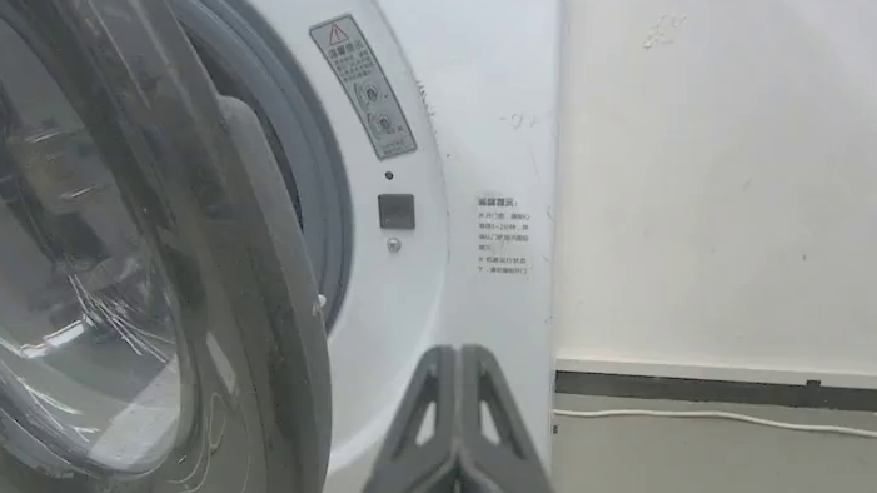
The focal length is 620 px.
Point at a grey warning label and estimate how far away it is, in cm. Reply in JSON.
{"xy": [338, 35], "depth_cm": 33.9}
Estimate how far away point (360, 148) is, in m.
0.366
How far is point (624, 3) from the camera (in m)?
0.780
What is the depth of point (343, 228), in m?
0.393
